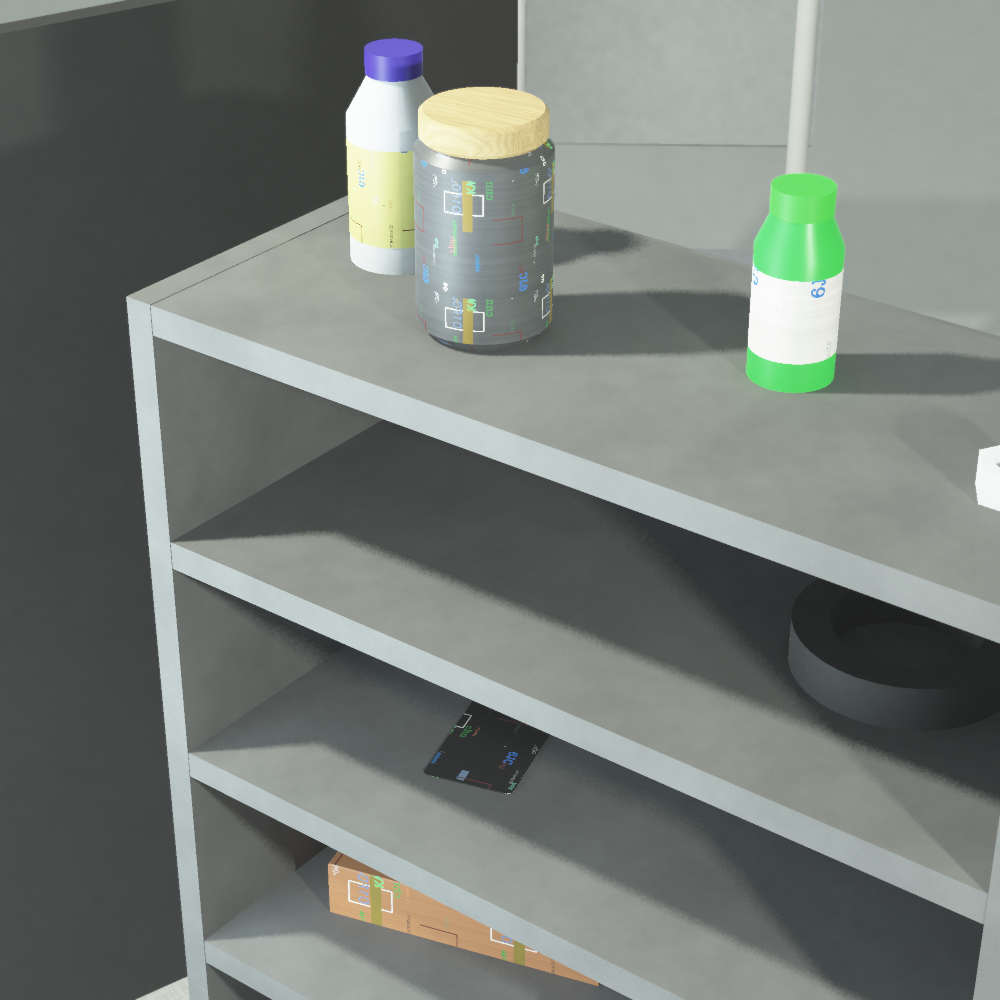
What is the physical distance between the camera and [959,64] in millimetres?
5139

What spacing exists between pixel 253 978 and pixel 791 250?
581mm

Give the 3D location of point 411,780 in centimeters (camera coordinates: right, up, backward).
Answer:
(-5.0, -15.9, -123.6)

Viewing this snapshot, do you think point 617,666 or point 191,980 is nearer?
point 617,666

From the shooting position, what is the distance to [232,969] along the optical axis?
132.2 cm

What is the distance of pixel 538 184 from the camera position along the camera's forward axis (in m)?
1.04

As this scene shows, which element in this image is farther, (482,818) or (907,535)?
(482,818)

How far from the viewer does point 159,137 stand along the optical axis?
1.55 meters

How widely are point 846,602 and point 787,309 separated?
0.560 ft

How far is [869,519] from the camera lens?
3.055 ft

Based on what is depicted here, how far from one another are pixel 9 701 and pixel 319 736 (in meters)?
0.49

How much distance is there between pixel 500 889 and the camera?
115.4 centimetres

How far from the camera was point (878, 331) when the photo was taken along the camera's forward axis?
1.09m

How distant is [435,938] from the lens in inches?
52.24

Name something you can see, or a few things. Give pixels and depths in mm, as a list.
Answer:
- card (487, 750): 1260 mm

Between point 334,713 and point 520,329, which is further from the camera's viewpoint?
point 334,713

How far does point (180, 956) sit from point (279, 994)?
0.62 m

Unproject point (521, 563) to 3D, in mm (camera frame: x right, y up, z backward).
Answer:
(12, -34, -1170)
